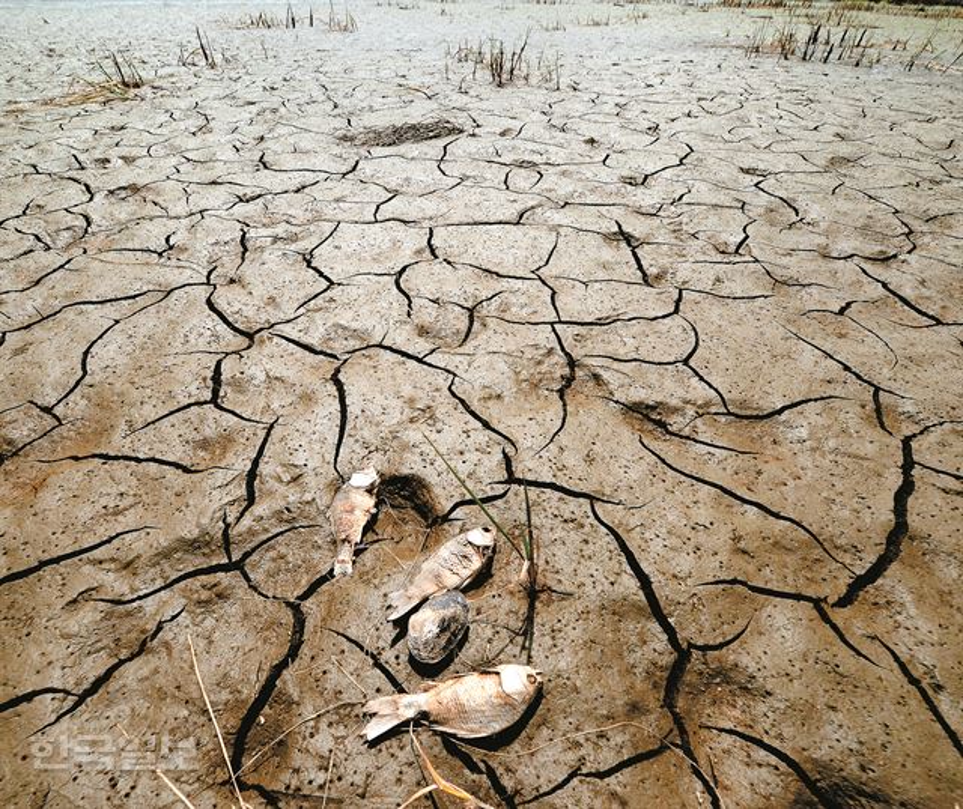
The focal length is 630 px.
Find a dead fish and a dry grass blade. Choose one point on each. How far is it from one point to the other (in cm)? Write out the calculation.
Dead fish: at (461, 702), depth ≈ 65.1 cm
Dry grass blade: at (215, 724), depth ≈ 66.0 cm
Gap across the image ≈ 25.8 cm
Depth gap = 66.0 − 65.1 = 0.9 cm
Total distance = √(gap across the image² + depth gap²) = √(25.8² + 0.9²) = 25.8 cm
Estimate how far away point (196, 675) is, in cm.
69.4
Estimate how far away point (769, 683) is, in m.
0.685
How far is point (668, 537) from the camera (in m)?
0.822
